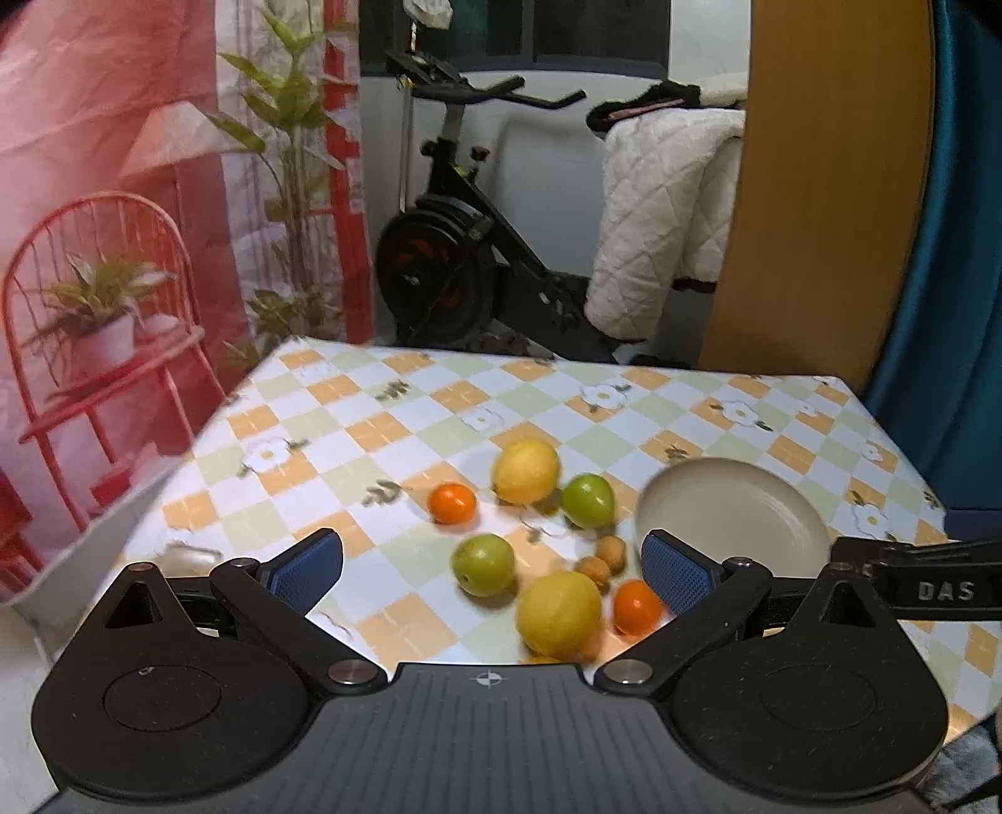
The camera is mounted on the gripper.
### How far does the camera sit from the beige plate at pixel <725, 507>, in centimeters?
Approx. 39.9 centimeters.

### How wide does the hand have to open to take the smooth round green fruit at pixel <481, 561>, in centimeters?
Approx. 4.5 centimeters.

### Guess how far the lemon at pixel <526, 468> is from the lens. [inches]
Approx. 15.2 inches.

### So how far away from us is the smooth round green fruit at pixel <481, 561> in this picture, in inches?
Approx. 12.5 inches.

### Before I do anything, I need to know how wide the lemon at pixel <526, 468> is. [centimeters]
Approx. 5.6 centimeters.

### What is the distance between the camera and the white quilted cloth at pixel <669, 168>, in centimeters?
Approx. 73.5 centimeters.

